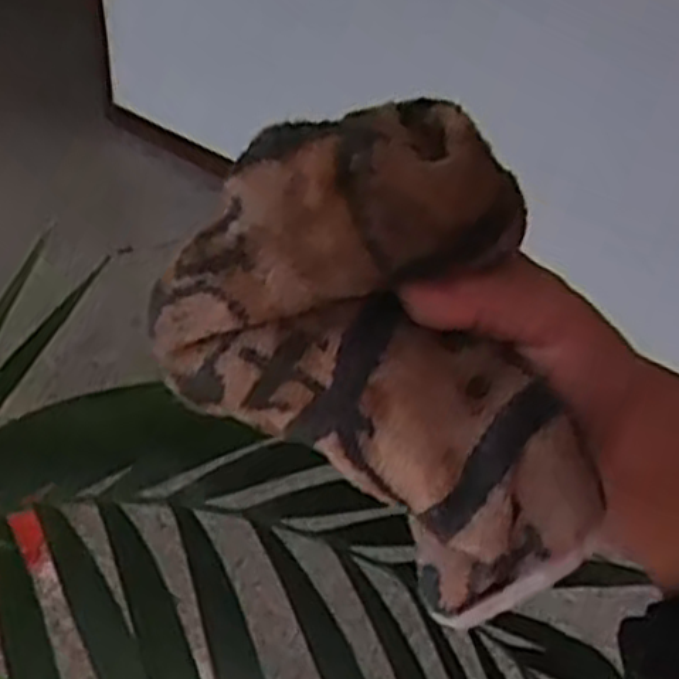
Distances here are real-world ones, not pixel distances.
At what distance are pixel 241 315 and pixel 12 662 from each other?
22.9 cm

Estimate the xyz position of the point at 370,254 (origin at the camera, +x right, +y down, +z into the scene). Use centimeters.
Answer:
(0.9, -2.4, 28.5)

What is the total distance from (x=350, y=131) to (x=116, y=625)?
0.836 ft

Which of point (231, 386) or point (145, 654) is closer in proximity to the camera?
point (231, 386)

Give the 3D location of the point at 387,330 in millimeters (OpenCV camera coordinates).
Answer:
(14, -2, 291)

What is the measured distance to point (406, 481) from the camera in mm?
297

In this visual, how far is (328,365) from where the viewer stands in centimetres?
29.2

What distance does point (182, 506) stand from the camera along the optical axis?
0.454m

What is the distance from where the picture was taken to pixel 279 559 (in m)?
0.437

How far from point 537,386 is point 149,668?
21.9 cm

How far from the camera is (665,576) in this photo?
36.5 centimetres

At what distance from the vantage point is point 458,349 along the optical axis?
310 mm

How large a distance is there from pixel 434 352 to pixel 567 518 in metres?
0.062

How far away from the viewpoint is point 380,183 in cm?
27.7

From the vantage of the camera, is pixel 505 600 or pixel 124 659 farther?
pixel 124 659

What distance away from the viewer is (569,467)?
30.3 cm

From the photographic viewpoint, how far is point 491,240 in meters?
0.298

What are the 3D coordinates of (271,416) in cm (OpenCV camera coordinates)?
(-2.0, 2.3, 30.9)

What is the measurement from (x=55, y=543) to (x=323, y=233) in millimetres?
242

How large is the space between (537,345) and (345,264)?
69mm

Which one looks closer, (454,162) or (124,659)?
(454,162)
